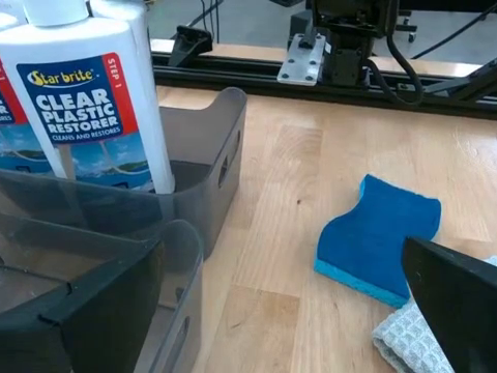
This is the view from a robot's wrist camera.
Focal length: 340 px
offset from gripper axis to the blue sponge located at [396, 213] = 0.103 meters right / 0.051 meters down
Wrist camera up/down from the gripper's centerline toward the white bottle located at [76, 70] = Up
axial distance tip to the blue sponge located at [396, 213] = 0.143 meters
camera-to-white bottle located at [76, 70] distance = 0.167 meters
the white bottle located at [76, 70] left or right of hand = Left
